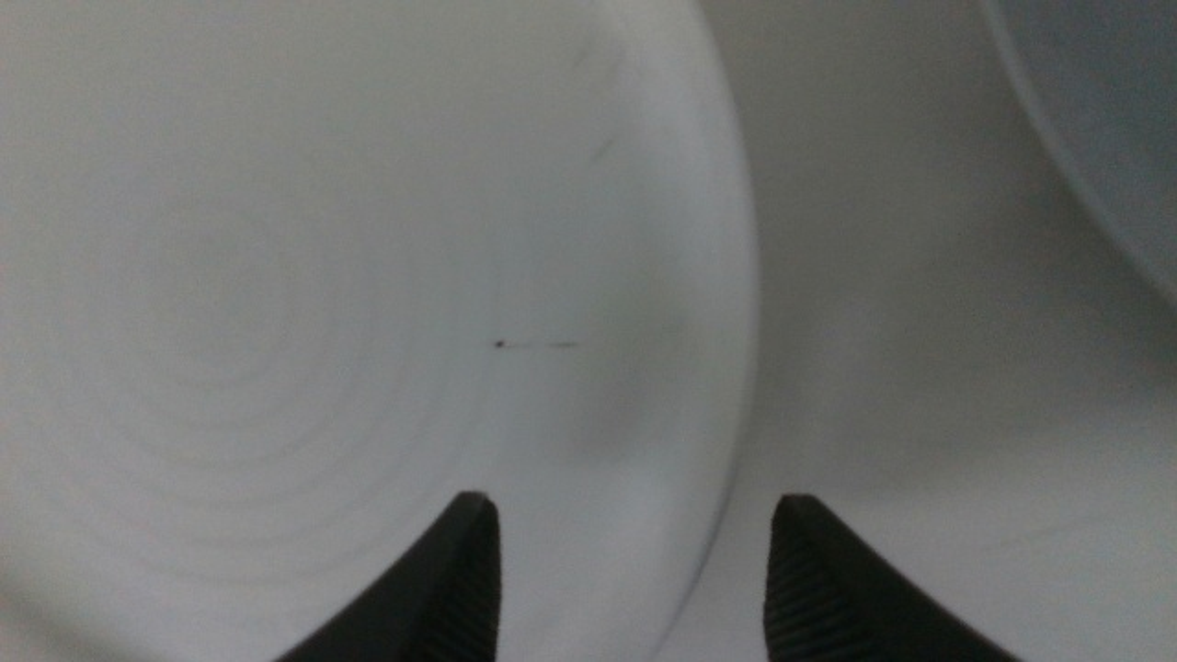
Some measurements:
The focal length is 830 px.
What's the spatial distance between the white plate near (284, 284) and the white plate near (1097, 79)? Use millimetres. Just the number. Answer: 140
